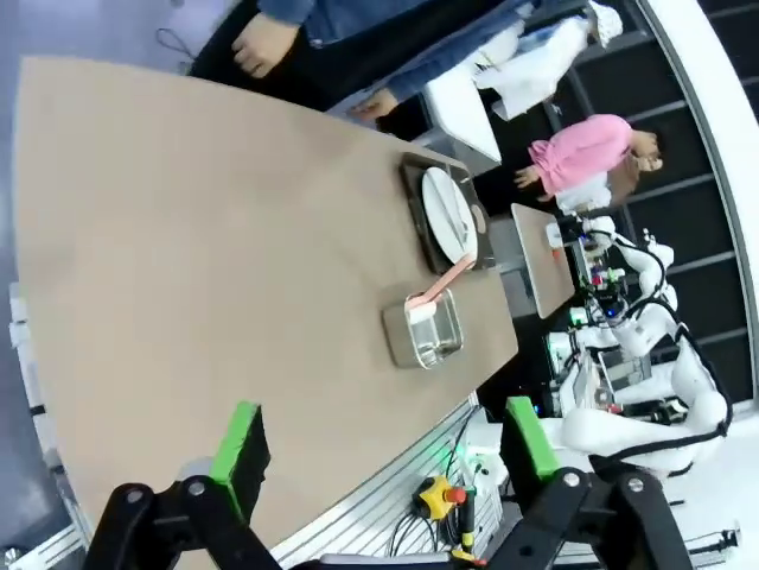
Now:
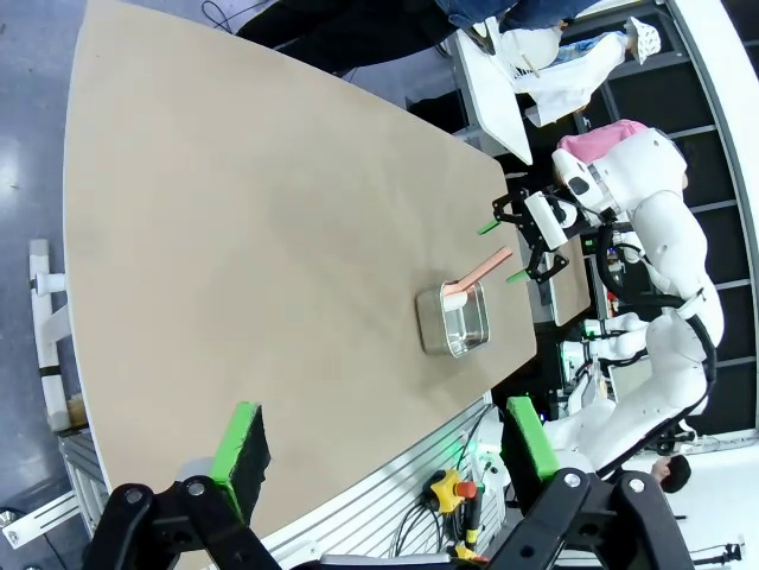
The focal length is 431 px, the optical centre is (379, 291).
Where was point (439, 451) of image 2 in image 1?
[427, 458]
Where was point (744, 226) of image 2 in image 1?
[723, 199]
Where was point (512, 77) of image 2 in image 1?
[473, 74]
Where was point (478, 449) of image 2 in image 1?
[467, 452]
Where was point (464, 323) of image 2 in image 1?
[436, 332]
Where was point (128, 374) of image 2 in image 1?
[99, 421]
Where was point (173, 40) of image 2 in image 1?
[114, 87]
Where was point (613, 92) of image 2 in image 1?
[580, 77]
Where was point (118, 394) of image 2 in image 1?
[91, 441]
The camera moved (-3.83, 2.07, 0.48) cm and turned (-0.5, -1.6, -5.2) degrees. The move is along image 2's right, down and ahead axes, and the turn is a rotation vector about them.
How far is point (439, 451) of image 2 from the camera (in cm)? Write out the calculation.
Same point in image 1: (427, 458)
Lens distortion: too large to triangulate
Depth ≈ 97.7 cm
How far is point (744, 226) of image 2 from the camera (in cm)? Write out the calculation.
Same point in image 1: (723, 199)
Lens distortion: too large to triangulate
Depth ≈ 340.5 cm
